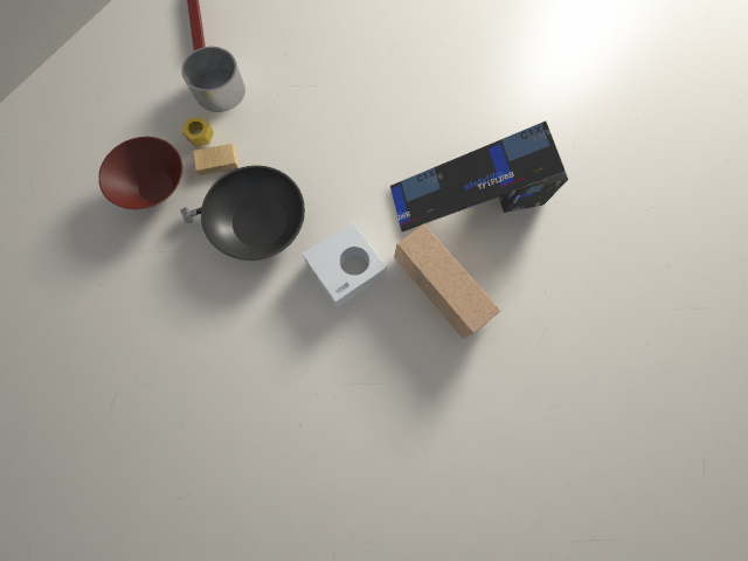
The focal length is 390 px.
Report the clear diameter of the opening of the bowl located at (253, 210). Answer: Approximately 11.8cm.
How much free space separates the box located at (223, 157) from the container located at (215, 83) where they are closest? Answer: Approximately 6.1cm.
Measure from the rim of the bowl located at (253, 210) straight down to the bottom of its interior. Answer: Approximately 3.1cm.
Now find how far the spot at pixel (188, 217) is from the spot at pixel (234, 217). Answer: Approximately 5.3cm.
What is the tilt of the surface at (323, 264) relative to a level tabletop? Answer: Approximately 0°.
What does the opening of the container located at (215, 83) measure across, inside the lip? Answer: Approximately 6.6cm.
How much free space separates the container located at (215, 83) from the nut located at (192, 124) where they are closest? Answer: Approximately 2.2cm.
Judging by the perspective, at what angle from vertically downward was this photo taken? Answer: Approximately 15°.
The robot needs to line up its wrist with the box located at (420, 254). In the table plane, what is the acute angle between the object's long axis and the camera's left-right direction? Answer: Approximately 52°.
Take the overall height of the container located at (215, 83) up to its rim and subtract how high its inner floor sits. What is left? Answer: Approximately 3.6cm.
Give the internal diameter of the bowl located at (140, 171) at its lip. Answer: Approximately 9.6cm.
